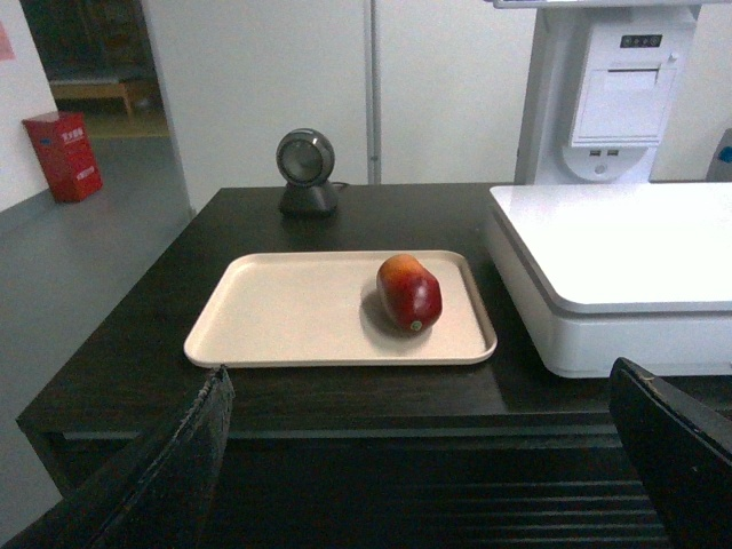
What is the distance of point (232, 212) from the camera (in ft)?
2.54

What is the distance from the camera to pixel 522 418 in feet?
1.23

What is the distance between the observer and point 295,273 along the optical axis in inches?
22.88

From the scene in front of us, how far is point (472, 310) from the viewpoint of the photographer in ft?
1.64

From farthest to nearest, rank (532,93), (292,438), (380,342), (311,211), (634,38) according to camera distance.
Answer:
(311,211) > (532,93) > (634,38) > (380,342) > (292,438)

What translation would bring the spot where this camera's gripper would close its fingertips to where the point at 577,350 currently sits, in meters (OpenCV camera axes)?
(0.152, 0.031, 0.272)

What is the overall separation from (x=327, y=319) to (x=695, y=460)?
430mm

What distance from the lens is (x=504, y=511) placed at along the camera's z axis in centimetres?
41.8

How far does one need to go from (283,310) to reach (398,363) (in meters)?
0.16

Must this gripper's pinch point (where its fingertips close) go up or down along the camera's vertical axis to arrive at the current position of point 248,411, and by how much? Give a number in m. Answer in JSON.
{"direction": "down", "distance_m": 0.084}

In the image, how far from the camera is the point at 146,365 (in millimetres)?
438

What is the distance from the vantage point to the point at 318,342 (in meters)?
0.46

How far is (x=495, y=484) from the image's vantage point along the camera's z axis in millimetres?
400

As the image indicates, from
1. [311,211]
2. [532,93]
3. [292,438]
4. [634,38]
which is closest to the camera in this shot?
[292,438]

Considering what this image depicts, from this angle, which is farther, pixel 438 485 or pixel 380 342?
pixel 380 342

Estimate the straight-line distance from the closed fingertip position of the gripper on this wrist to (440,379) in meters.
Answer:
0.32

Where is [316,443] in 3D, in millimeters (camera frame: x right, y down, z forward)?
(-51, 132, 381)

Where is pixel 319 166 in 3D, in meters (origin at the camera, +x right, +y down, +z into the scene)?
(-0.091, -0.185, 0.720)

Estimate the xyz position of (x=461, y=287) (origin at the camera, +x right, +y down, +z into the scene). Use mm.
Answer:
(98, 4, 540)

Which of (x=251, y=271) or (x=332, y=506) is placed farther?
(x=251, y=271)

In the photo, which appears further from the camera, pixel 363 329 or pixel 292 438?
pixel 363 329

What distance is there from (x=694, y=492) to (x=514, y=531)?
1.355 ft

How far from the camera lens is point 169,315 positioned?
0.51 metres

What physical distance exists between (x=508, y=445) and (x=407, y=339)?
13.6 cm

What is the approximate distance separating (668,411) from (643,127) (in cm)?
63.6

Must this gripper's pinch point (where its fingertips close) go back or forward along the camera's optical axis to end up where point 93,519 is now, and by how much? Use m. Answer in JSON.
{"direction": "back", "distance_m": 0.038}

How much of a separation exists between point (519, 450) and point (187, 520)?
0.35m
